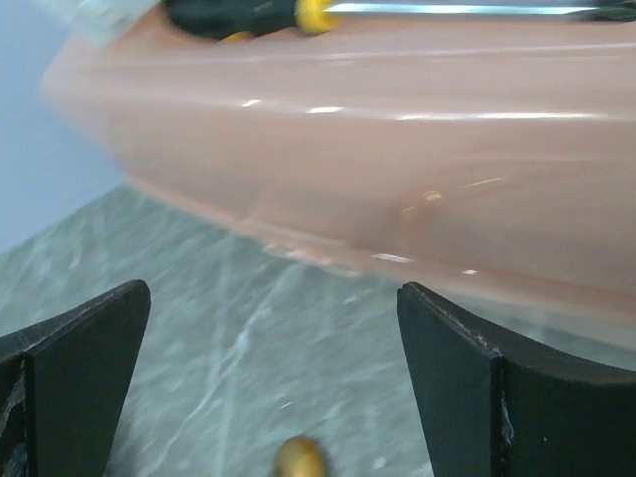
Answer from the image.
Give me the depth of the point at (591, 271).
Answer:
about 17.0 cm
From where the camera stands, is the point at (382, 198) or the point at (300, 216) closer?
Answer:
the point at (382, 198)
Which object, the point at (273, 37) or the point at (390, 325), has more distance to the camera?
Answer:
the point at (390, 325)
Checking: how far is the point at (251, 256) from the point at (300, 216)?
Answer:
about 18.0 cm
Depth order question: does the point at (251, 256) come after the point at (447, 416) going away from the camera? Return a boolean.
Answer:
true
